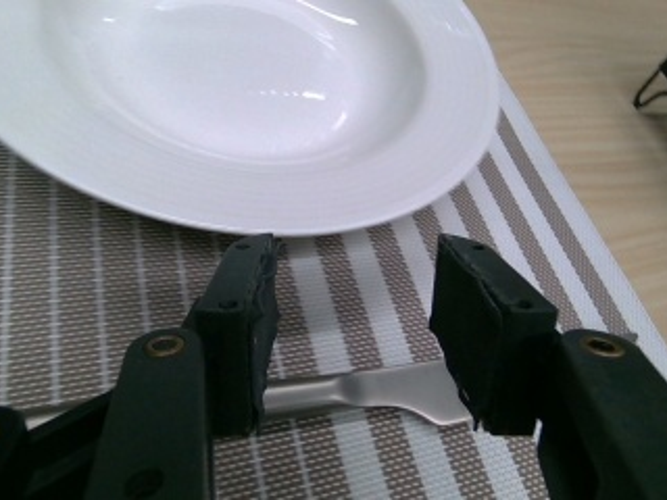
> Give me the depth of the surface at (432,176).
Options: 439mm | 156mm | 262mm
156mm
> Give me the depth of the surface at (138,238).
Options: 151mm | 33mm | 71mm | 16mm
151mm
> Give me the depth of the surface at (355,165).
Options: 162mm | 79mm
162mm
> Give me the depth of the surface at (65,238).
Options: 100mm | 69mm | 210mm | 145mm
145mm
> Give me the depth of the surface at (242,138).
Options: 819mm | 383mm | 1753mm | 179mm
179mm
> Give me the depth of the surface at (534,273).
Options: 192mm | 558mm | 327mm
192mm
